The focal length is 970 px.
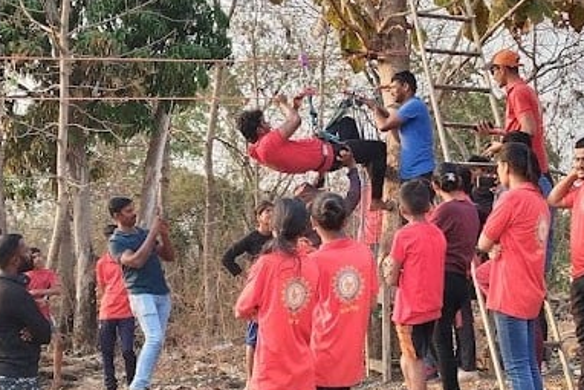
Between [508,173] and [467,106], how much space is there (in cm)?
1281

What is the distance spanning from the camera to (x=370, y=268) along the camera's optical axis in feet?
16.2

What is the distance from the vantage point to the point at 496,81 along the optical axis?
24.2 feet

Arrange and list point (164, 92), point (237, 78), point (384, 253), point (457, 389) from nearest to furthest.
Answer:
1. point (457, 389)
2. point (384, 253)
3. point (164, 92)
4. point (237, 78)

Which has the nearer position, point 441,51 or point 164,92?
point 441,51

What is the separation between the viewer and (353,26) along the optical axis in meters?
7.91

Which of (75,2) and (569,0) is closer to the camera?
(569,0)

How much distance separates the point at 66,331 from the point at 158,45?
444 cm

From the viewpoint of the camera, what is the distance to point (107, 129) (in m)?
14.3

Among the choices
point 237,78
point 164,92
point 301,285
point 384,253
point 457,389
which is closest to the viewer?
point 301,285

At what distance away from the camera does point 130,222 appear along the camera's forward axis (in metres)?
8.50

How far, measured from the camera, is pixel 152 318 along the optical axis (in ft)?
27.6

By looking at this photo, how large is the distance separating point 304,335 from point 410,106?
2604 mm

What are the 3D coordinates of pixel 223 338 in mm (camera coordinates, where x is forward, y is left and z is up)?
(13600, 929, -1987)

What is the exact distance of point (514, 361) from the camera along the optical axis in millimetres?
5241

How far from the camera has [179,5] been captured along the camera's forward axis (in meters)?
14.9

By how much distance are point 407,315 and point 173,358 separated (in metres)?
6.98

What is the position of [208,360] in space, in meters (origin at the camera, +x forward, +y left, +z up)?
(11.62, 0.97, -1.95)

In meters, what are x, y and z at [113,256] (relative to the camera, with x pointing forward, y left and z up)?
(8.48, 1.50, -0.52)

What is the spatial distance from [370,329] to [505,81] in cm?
256

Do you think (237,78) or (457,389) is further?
(237,78)

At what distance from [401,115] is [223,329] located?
791cm

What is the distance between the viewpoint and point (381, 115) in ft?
22.4
